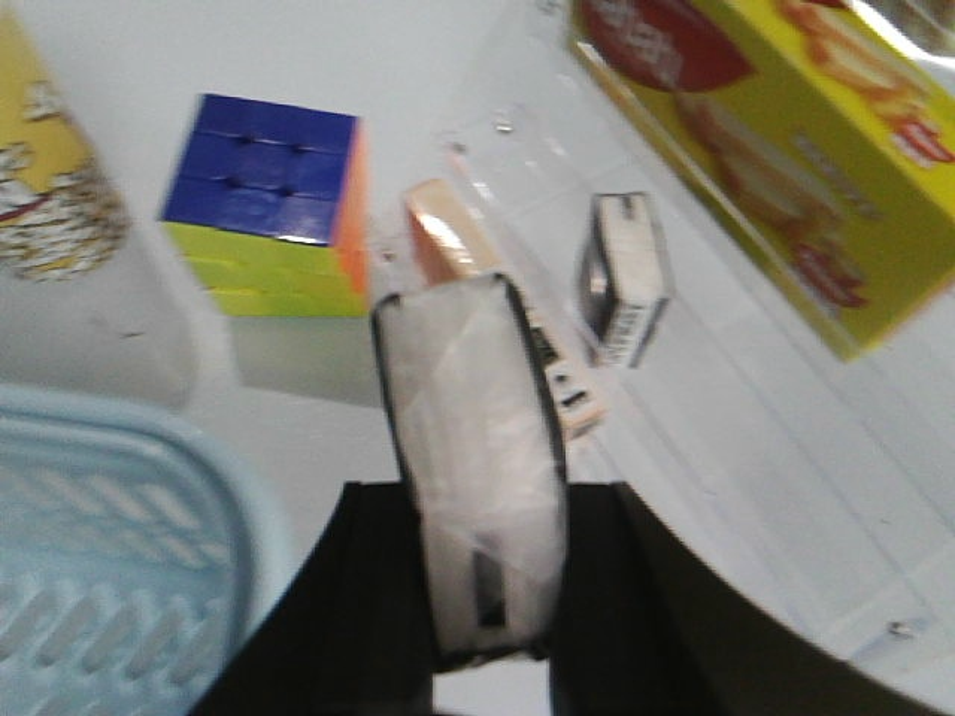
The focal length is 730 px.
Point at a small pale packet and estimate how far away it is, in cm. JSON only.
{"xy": [622, 275], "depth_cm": 30.8}
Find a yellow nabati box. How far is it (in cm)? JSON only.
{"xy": [776, 134], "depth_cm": 26.6}
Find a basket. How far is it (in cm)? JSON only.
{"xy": [103, 537], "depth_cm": 32.9}
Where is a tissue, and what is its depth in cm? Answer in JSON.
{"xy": [473, 446], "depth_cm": 9.3}
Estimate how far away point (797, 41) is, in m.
0.248
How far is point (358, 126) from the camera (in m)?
0.405
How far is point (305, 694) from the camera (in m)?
0.072
